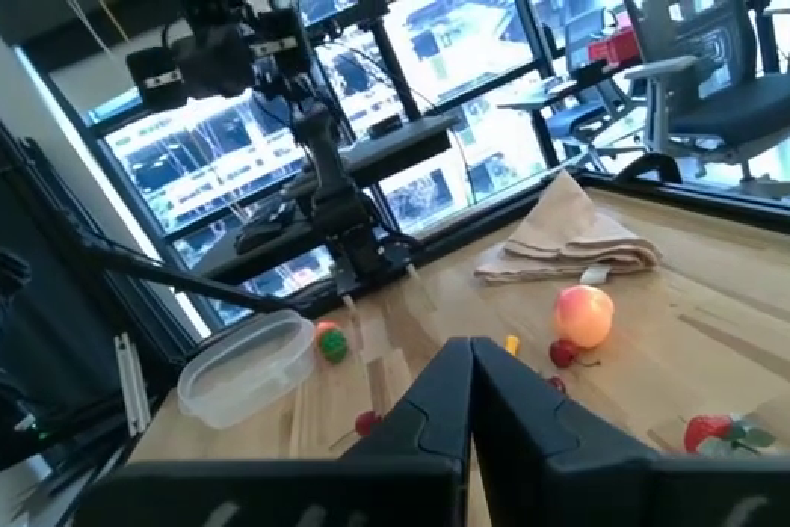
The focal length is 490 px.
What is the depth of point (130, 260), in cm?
68.5
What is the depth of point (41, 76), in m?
3.000
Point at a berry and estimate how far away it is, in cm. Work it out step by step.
Location: (709, 425)
Endpoints: (685, 434), (728, 434)
Span in pixels = 728 - 685 = 43 px
Actual span ≈ 2.1 cm
Depth = focal length × actual span / span in pixels = 490 × 2.1 / 43 = 23.9 cm
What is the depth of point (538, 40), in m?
3.343
